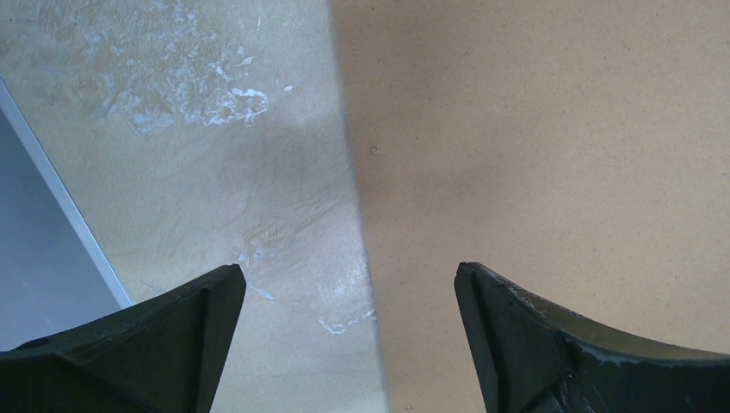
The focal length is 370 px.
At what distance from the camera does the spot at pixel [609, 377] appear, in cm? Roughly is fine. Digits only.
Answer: 6
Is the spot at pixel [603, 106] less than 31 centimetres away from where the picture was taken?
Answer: yes
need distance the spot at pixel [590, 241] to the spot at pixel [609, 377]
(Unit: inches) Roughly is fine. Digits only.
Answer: 8
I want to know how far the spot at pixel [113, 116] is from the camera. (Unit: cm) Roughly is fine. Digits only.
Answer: 20
